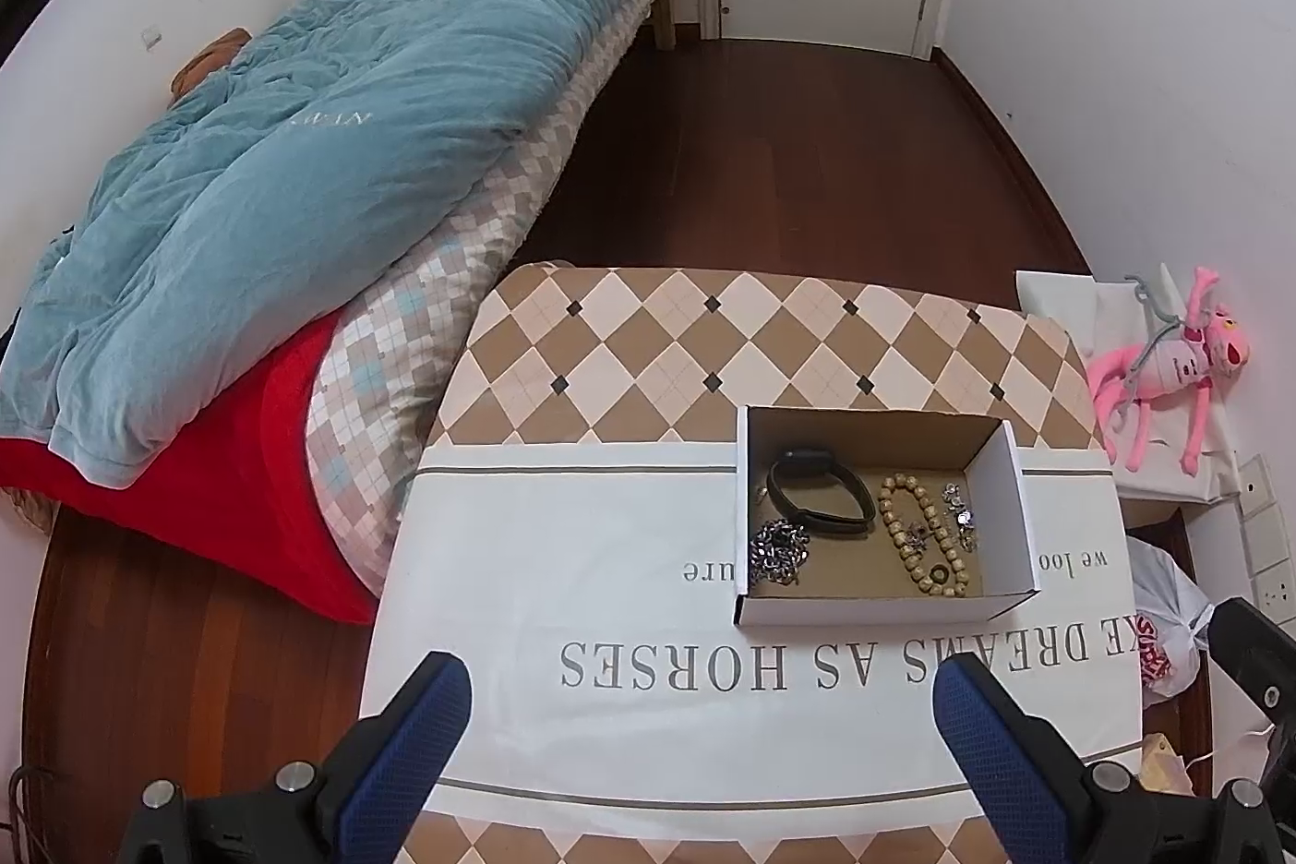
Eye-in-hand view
**Question:** Suppose someone at the camera is told the black wristband is leftward of the pink plush toy. Were they told the truth?
**Answer:** yes

**Question:** Suppose a depth sensor's output is colored so far things are bright and near things are dark. Which of the pink plush toy or the black wristband shows up darker?
**Answer:** the black wristband

**Question:** Judging sizes from this photo as if everything were the same distance away, would you underestimate or overestimate the size of the pink plush toy relative to the black wristband?
**Answer:** underestimate

**Question:** To look directly at the pink plush toy, should a person sharing the camera's viewpoint turn left or right?
**Answer:** right

**Question:** Would it be wrong to say the cardboard box at pixel (891, 437) is in the left half of the picture?
**Answer:** yes

**Question:** Suppose the cardboard box at pixel (891, 437) gets bumped rightward in the photo. Does that move it toward the centre?
**Answer:** no

